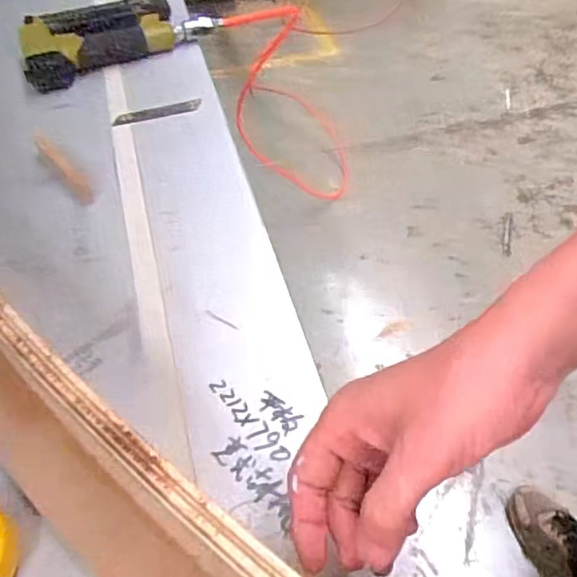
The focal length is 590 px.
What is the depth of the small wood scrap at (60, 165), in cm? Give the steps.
Edges: (35, 138), (93, 199)
Physical span ≈ 8.4 cm
Apparent span = √((93 − 35)² + (199 − 138)²) = 84 px
Depth = focal length × physical span ÷ apparent span = 590 × 8.4 ÷ 84 = 59.0 cm
